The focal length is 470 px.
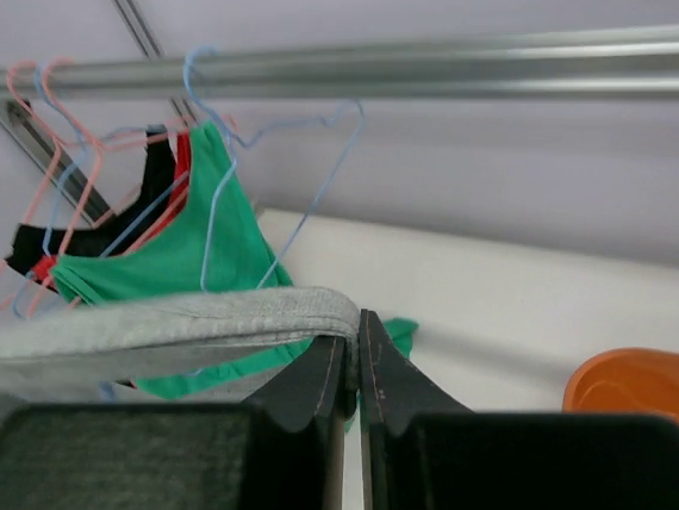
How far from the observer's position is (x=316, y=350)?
107mm

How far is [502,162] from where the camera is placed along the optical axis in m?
0.75

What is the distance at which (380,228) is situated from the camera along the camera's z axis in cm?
96.1

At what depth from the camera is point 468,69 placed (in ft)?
0.96

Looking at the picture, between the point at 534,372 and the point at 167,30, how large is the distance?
2.863 ft

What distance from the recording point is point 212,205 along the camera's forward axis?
0.71 meters

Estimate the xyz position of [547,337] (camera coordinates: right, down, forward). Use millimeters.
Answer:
(313, 125, 682)

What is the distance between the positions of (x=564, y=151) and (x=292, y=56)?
50.4 centimetres

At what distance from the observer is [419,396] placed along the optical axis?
80 millimetres

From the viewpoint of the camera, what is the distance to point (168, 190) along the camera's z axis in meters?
0.71

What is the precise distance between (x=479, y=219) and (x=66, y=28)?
2.586 ft

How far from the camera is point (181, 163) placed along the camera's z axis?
2.306 feet

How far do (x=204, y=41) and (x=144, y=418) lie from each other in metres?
0.95

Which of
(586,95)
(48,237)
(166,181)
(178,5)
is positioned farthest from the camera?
(178,5)

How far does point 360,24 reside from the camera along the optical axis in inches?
27.33

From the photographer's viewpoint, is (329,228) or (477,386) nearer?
(477,386)

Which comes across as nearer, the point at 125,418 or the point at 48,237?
the point at 125,418

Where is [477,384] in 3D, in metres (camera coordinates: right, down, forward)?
(0.200, 0.188, 0.662)

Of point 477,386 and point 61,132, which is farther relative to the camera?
point 61,132

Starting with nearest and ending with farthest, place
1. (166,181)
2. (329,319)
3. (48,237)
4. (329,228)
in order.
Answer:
1. (329,319)
2. (48,237)
3. (166,181)
4. (329,228)

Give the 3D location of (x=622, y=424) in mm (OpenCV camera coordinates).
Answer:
(20, 12, 32)

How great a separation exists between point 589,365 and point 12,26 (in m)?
0.92

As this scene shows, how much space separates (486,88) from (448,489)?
0.990 ft
